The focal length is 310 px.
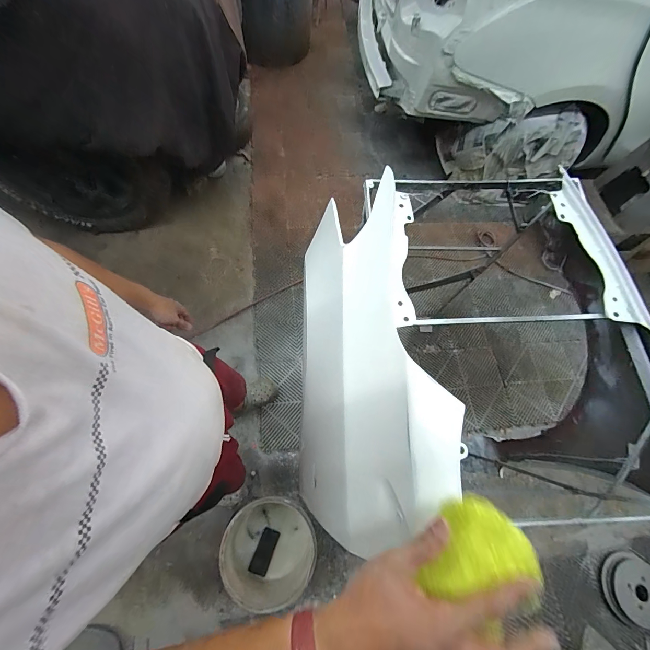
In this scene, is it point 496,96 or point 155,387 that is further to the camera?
point 496,96

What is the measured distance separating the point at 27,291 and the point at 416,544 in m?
0.390

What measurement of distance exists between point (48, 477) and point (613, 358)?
1063 millimetres

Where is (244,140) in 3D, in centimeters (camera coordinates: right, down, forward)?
(-48.9, -111.6, 189.3)

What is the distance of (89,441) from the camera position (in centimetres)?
25.4

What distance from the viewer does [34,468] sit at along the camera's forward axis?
0.207 meters

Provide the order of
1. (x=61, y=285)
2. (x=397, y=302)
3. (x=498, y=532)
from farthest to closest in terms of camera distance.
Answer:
(x=397, y=302)
(x=498, y=532)
(x=61, y=285)

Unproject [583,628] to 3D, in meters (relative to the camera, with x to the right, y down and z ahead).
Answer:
(1.013, 1.189, 1.222)

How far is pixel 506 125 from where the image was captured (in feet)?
5.170

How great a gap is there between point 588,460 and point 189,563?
1.356 m

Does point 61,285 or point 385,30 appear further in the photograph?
point 385,30

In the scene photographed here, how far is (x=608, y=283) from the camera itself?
63.7cm

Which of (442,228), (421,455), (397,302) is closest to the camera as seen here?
(421,455)

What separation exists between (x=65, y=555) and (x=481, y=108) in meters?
1.996

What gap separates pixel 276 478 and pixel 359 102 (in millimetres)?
2593

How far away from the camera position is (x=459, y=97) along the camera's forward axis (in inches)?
58.69

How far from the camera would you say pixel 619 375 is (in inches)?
29.80

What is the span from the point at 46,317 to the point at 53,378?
4.6cm

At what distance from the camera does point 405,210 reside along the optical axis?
0.674 m

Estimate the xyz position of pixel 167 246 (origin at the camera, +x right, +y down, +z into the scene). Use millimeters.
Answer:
(-846, -421, 1684)

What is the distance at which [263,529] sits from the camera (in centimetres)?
119.1

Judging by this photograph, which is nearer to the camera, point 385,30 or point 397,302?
point 397,302

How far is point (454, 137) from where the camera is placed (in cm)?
183.5
